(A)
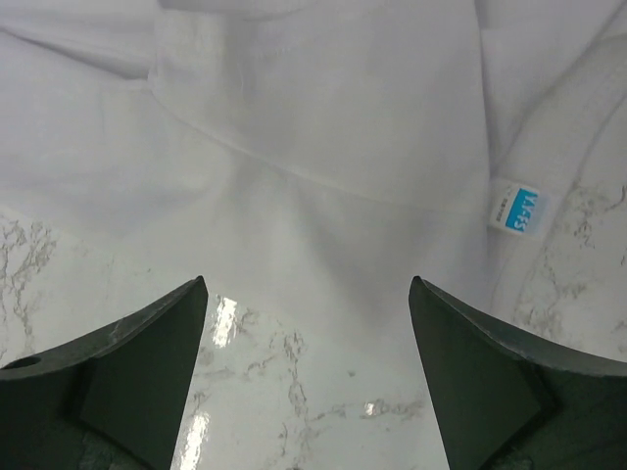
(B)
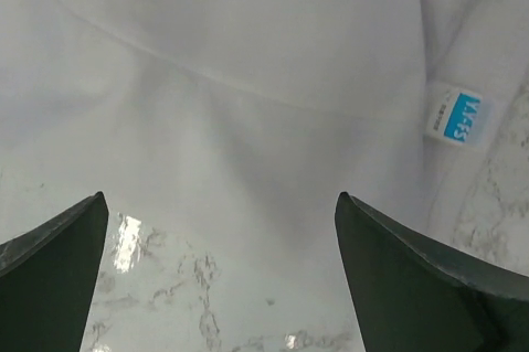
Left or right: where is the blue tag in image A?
right
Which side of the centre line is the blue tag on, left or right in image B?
right
